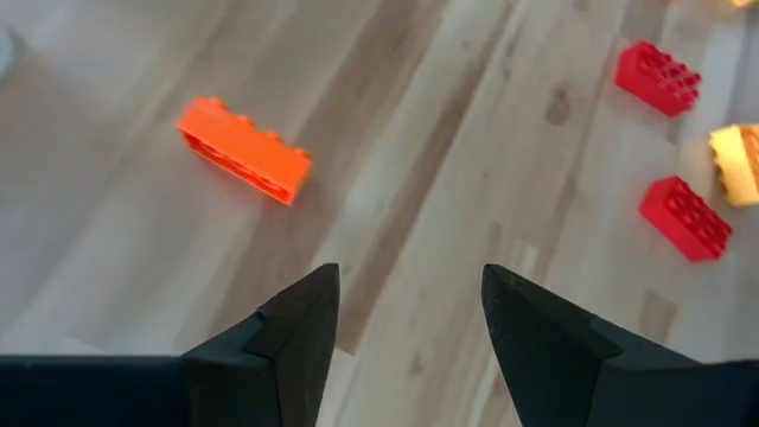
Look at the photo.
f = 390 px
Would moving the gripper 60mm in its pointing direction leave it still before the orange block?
yes
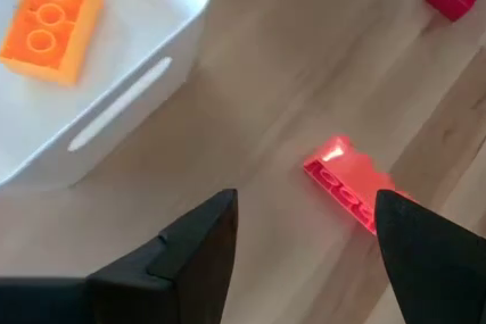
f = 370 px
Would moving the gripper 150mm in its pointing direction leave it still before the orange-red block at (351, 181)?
no
